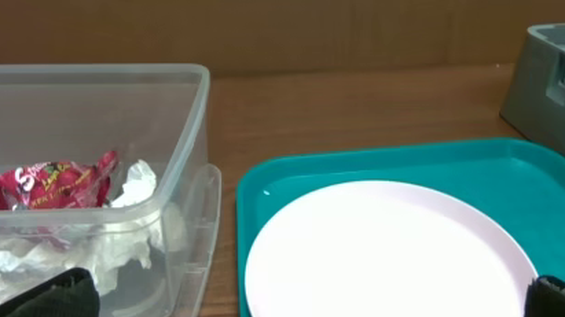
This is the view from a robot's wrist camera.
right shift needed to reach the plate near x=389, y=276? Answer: yes
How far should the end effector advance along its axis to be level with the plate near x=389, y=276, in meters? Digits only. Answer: 0.159
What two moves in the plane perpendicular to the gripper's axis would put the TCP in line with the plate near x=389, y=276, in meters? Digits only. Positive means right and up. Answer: 0.052, -0.147
